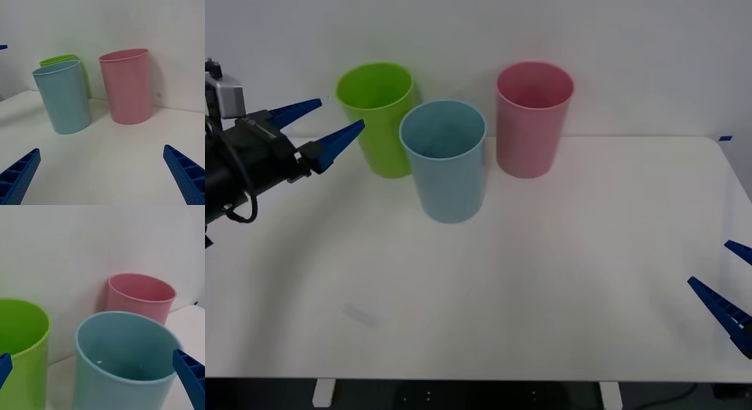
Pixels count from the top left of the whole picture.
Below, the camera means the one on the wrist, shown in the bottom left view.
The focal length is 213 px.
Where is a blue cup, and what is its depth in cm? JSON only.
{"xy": [122, 383], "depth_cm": 25.4}
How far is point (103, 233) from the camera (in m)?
0.473
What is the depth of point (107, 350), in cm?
41.8
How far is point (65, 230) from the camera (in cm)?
41.3
